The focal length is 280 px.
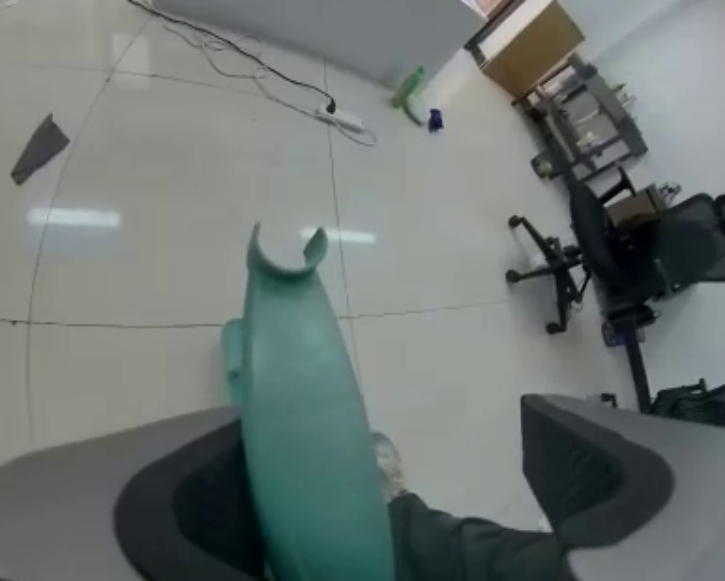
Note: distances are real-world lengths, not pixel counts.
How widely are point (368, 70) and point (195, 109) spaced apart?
1369 mm

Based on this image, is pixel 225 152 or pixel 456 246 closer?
pixel 225 152

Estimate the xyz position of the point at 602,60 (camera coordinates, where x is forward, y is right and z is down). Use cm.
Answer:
(260.6, 364.3, -358.9)

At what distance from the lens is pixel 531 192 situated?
269.6 centimetres

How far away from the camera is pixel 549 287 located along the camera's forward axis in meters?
2.226

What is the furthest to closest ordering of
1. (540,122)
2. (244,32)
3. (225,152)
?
(540,122) → (244,32) → (225,152)

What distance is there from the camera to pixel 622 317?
2.483 m

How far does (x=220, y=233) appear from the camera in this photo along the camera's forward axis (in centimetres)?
115.7

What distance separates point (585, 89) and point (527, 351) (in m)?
4.357

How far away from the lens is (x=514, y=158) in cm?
278.0

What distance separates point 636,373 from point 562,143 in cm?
353.8

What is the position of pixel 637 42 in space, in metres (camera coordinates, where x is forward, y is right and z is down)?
(2.043, 3.991, -3.701)

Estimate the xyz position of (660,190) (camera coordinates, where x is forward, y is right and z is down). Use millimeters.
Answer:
(2072, 3407, -1099)

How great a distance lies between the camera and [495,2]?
272.4cm

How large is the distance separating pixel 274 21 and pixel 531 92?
13.472 ft

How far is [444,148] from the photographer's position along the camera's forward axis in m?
2.101

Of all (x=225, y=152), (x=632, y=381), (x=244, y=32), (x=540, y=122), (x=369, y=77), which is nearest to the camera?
(x=225, y=152)

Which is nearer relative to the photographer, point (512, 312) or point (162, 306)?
point (162, 306)

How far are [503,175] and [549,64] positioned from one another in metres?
2.988

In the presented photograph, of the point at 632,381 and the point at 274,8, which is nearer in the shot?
the point at 274,8

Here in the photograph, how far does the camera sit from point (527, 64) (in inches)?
126.18

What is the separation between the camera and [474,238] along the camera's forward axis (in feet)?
6.226

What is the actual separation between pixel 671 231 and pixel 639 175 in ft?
7.118
